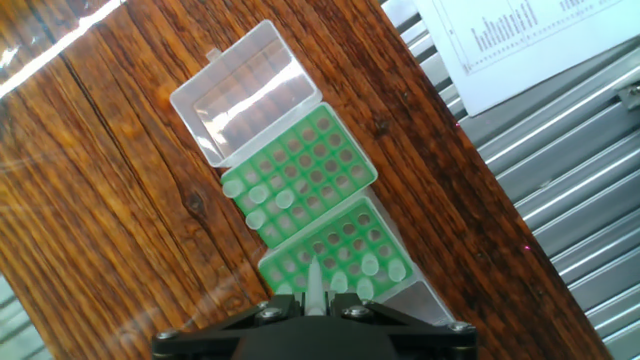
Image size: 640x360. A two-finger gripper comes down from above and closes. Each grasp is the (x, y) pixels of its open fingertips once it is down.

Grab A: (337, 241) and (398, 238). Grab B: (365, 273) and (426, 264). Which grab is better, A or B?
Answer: B

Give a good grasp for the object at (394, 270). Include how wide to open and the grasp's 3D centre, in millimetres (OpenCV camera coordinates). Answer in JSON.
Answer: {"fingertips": [[374, 273], [416, 265]], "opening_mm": 38, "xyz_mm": [65, 85, 408]}

